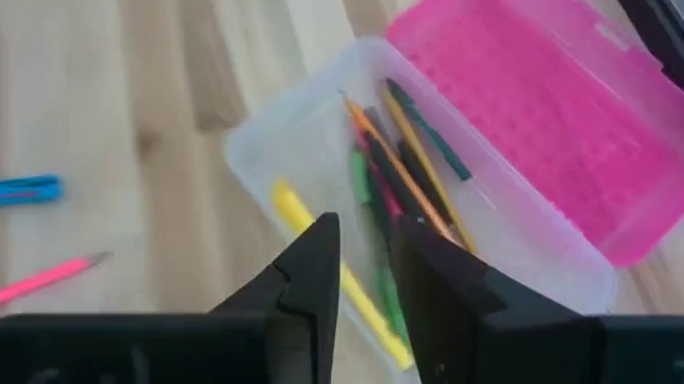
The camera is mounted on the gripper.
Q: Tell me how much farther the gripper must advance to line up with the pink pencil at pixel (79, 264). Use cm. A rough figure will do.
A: Estimated 12cm.
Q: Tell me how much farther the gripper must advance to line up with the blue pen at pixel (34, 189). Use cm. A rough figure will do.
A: Estimated 14cm.
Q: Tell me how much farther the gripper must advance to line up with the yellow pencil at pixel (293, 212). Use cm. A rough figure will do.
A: Estimated 14cm.
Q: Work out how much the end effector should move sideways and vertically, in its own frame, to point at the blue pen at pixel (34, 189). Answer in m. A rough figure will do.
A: To center the blue pen at pixel (34, 189) on the tool axis, the gripper moves 0.20m to the left and 0.06m down.
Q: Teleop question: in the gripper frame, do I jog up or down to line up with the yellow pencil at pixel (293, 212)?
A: You'd move down.
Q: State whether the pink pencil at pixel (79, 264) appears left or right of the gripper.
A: Going by the photo, left.
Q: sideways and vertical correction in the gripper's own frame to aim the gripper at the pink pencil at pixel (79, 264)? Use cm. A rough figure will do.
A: It's 17cm to the left and 10cm down in the gripper's frame.
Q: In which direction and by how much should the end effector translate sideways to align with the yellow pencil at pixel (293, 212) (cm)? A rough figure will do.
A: My estimate is 3cm to the left.
